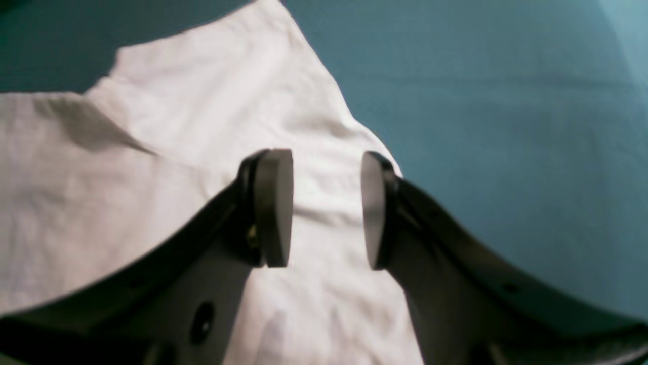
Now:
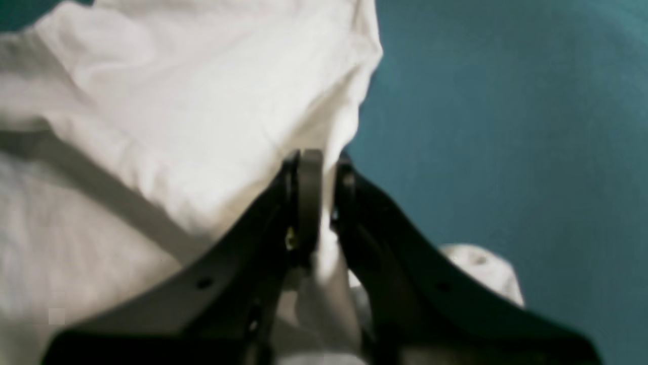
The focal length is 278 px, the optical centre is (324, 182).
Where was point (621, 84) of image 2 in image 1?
[501, 171]
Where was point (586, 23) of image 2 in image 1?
[471, 125]
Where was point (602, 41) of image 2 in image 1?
[484, 138]
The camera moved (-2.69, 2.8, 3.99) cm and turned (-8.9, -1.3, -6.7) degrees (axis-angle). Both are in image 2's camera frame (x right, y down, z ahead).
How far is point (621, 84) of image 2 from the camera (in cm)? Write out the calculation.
Same point in image 1: (501, 171)
Lens distortion: too large to triangulate
Estimated depth ≈ 13.5 cm
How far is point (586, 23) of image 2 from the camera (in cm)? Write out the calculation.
Same point in image 1: (471, 125)
Lens distortion: small
Corrected for the turn = (471, 125) rotated by (8.9, 1.3, 6.7) degrees = (494, 96)
Parallax in x = 494 − 586 = -92 px
Pixels from centre = 494 − 324 = 170 px
Depth = (focal length × move right − pixels from centre × move ahead) / parallax = (278 × (-2.69) − 170 × 3.99) / (-92) = (-747.82 − 678.3) / (-92) = -1426.12 / (-92) = 15.5 cm
